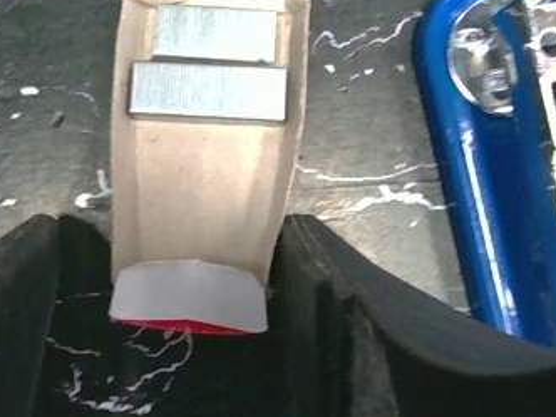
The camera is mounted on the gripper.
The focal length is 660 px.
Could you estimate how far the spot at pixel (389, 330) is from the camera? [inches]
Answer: It's roughly 3.3 in from the lens.
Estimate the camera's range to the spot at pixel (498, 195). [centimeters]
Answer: I'd estimate 15.2 cm.
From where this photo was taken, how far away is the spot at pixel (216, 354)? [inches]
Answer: Roughly 6.1 in from the viewpoint.
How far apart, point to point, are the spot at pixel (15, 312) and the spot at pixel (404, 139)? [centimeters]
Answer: ~9.5 cm
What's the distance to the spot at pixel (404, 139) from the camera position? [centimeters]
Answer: Maybe 15.9 cm.
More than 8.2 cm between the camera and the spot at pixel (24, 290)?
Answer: yes
